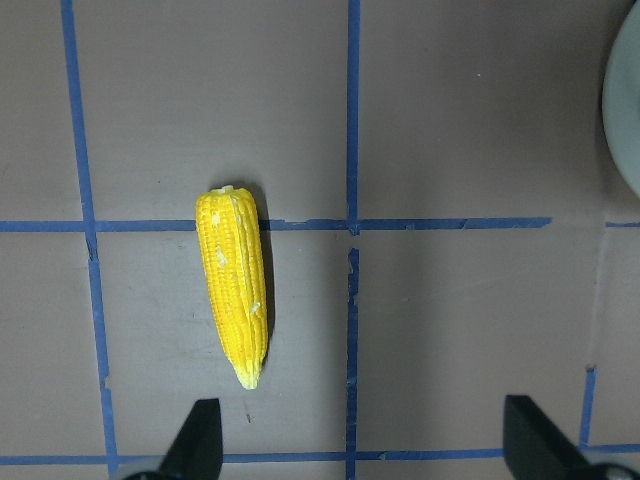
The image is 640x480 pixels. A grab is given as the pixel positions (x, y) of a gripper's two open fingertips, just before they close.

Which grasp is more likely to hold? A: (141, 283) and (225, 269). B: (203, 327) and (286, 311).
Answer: B

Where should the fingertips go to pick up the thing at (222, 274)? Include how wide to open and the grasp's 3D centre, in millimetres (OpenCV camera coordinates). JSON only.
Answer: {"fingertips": [[201, 292], [278, 285]], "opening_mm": 68, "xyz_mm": [-74, 42, 414]}

